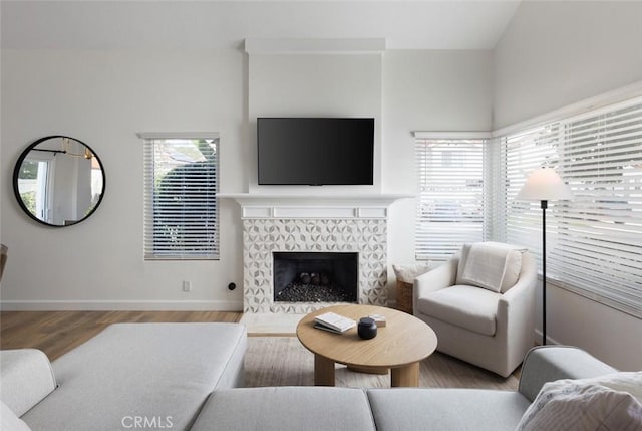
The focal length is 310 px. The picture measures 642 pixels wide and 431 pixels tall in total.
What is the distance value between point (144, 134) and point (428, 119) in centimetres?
310

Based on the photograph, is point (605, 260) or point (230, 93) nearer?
point (605, 260)

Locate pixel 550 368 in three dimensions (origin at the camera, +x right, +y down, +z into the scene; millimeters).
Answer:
(859, 572, 1160)

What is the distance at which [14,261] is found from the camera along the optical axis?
341cm

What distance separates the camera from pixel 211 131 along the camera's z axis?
337cm

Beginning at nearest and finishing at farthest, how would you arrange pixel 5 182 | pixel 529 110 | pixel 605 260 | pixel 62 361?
pixel 62 361 → pixel 605 260 → pixel 529 110 → pixel 5 182

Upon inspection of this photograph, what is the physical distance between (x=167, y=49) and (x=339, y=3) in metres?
1.89

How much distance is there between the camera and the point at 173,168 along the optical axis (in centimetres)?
342

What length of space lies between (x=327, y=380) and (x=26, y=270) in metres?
3.69

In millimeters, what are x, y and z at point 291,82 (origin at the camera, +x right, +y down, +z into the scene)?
(-314, -1407, 3287)

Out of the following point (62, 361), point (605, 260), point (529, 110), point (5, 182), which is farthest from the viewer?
point (5, 182)

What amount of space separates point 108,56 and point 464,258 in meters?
4.21

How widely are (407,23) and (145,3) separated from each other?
2.60 m

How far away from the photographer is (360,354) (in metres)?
1.57

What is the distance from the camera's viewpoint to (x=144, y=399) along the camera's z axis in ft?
3.74

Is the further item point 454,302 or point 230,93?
point 230,93

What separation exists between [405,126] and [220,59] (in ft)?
7.03

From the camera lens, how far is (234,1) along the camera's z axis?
2.99 m

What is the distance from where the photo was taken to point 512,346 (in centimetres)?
210

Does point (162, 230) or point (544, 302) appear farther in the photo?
point (162, 230)

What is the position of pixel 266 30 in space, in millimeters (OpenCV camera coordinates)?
(-561, -1893, 3174)

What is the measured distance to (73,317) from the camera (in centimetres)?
324

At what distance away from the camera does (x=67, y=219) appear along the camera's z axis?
337 centimetres
